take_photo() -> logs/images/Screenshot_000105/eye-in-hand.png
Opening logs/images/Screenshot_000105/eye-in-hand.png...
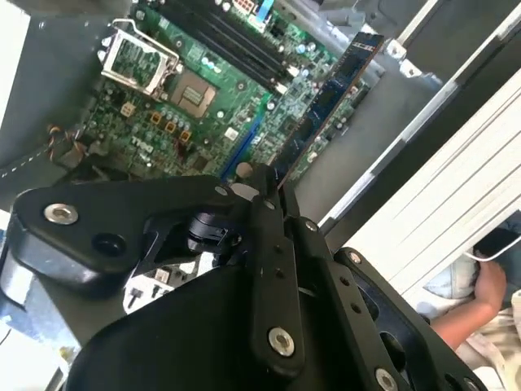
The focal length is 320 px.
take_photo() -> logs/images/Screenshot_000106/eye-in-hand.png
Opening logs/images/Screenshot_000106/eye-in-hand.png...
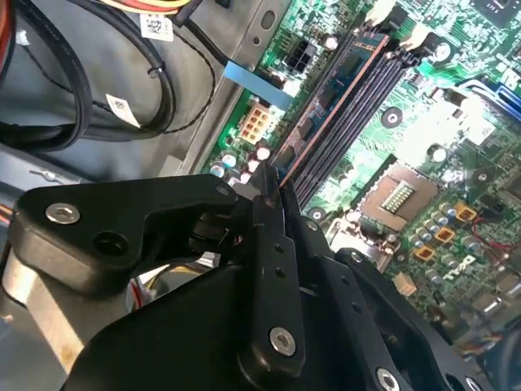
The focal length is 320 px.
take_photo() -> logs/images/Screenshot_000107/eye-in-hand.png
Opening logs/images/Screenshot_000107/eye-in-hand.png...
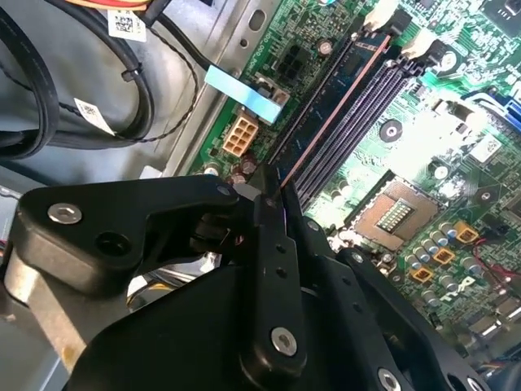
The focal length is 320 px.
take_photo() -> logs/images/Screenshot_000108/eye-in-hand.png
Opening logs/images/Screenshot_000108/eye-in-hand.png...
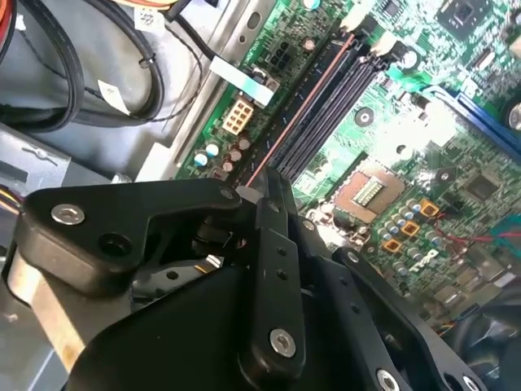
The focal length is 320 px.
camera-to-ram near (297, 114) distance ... 16.1 centimetres.
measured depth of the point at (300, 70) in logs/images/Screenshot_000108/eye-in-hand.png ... 17.9 centimetres.
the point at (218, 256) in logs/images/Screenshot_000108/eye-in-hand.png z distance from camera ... 10.8 centimetres.
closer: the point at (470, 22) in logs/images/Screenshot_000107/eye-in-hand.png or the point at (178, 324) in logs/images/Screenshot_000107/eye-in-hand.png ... The point at (178, 324) in logs/images/Screenshot_000107/eye-in-hand.png.
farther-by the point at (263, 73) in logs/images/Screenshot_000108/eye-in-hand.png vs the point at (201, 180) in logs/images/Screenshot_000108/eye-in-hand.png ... 6.4 centimetres.
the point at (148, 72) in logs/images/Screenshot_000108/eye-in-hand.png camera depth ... 19.5 centimetres.
